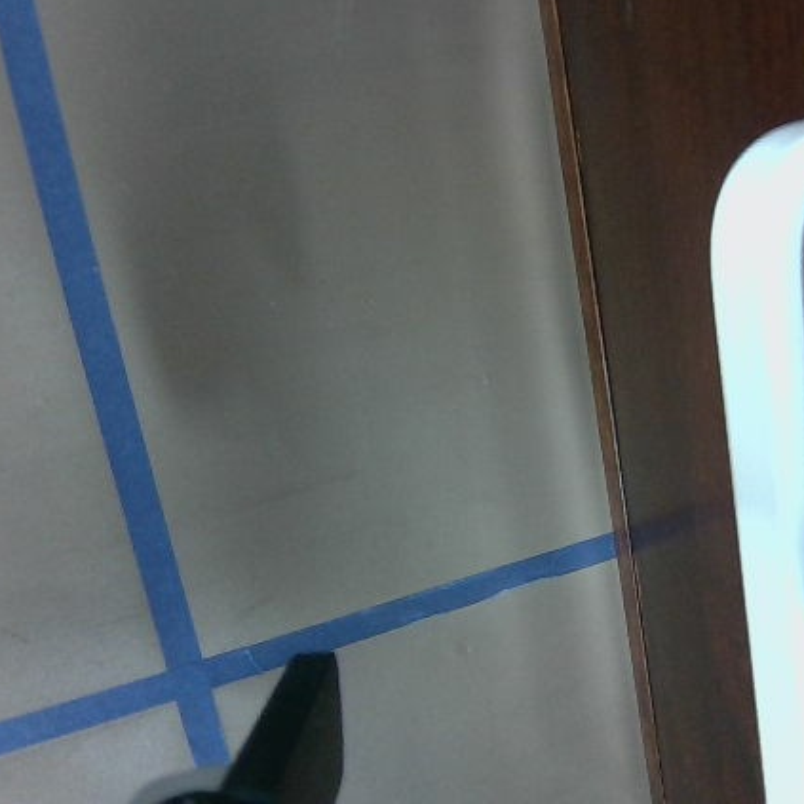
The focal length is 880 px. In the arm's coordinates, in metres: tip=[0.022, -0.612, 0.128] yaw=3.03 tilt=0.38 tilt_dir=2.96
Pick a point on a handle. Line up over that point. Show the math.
Handle: at (776, 181)
Spot straight below the gripper: (421, 480)
Error right in the image ≈ 0.012 m
Error up in the image ≈ 0.085 m
Image right, in the arm's axes = (cos(yaw), sin(yaw)) = (cos(3.03), sin(3.03)) = (-0.994, 0.111)
Image up, in the arm's axes = (-sin(yaw), cos(yaw)) = (-0.111, -0.994)
Move = error right · image right + error up · image up = 0.012 · (-0.994, 0.111) + 0.085 · (-0.111, -0.994) = (-0.021, -0.083) m
Target = tip + move = (0.022, -0.612) + (-0.021, -0.083) = (0.001, -0.695) m
Distance to move = √((-0.021)² + (-0.083)²) = 0.086 m
Lined up before moving (within 0.02 m)? 0.086 ≥ 0.02, so no
